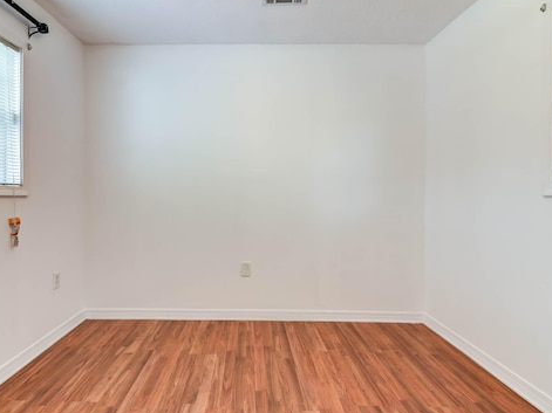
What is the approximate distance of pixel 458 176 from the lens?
243 centimetres

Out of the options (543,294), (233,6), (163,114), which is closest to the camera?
(543,294)

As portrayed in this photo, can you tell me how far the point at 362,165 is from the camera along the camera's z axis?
2803 mm

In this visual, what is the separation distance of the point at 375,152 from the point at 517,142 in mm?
1045

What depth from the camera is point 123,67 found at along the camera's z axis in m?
2.59

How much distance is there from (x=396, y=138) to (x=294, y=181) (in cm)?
100

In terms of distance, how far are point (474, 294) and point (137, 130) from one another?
2996 mm

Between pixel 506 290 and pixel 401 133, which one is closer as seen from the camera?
pixel 506 290

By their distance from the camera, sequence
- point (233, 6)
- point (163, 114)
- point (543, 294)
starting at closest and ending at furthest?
point (543, 294)
point (233, 6)
point (163, 114)

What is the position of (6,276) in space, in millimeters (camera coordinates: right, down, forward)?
(-1679, 437, 1711)

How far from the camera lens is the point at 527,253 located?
1.86 m

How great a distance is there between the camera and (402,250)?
9.34ft

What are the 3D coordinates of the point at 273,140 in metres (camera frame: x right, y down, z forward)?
(-0.03, -0.60, 2.73)

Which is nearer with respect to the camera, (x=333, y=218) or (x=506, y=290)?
(x=506, y=290)

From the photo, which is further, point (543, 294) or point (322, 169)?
point (322, 169)

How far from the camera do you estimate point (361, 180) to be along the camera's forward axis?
2804 millimetres

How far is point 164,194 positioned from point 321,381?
1.92 meters

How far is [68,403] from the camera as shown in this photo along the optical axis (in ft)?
5.00

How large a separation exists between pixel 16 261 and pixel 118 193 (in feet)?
3.23

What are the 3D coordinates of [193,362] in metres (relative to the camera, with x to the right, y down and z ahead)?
(-0.56, 1.05, 1.99)

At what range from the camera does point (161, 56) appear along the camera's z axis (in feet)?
8.56

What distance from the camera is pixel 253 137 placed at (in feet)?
8.89

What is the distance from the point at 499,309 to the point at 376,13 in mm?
2220
